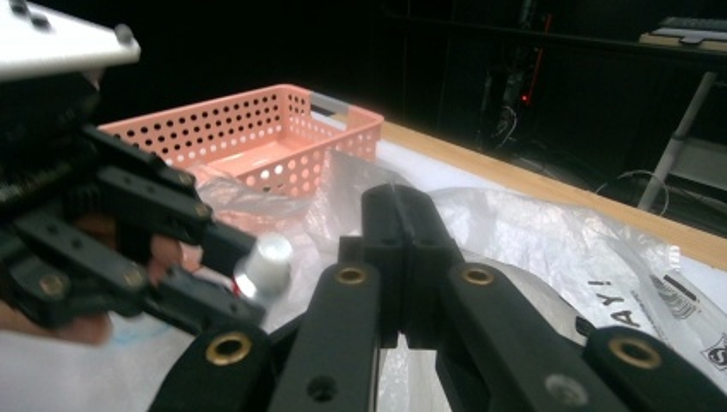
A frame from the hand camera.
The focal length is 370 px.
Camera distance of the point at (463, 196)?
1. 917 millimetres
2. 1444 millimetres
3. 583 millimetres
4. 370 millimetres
4. 370 millimetres
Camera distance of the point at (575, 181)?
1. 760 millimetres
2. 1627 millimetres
2. 1627 millimetres
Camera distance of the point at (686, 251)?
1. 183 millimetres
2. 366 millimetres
2. 366 millimetres
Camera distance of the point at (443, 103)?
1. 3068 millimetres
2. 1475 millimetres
2. 1475 millimetres
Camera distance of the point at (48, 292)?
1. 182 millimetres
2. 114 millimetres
2. 114 millimetres
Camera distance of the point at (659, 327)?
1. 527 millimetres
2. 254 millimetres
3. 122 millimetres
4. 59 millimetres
2. 254 millimetres
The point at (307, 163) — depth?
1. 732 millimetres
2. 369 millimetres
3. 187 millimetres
2. 369 millimetres
